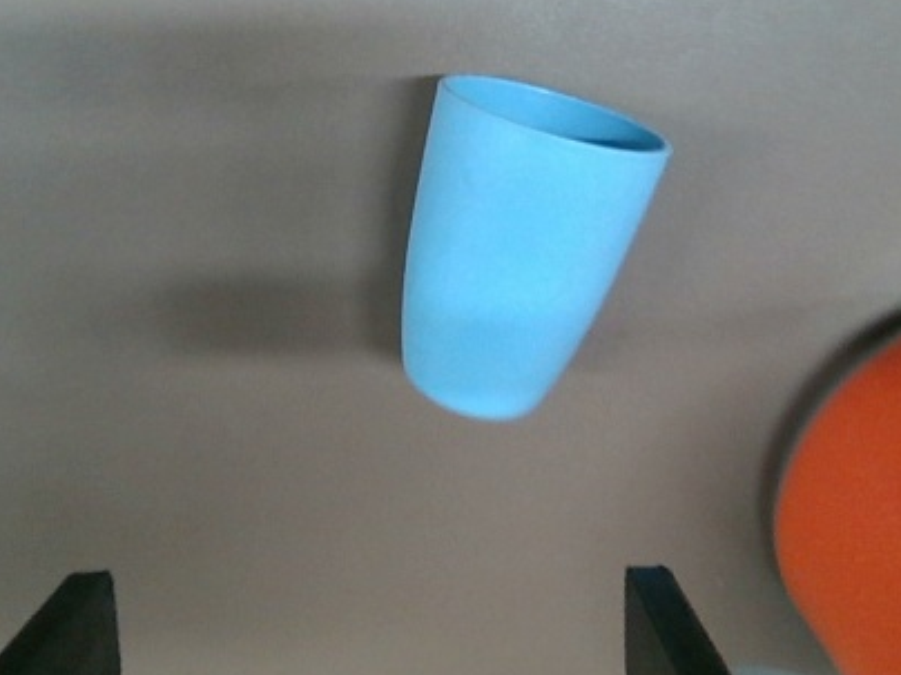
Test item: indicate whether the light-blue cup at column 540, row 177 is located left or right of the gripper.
I'm going with right.
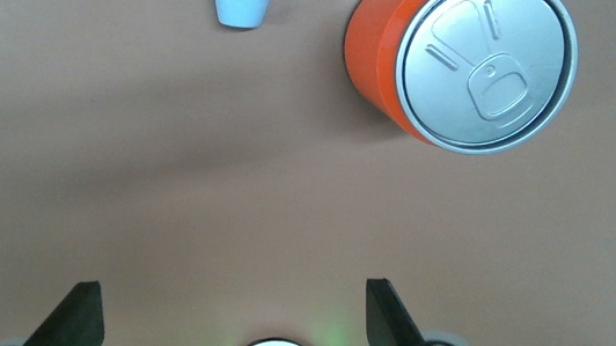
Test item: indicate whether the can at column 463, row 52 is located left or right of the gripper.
I'm going with right.
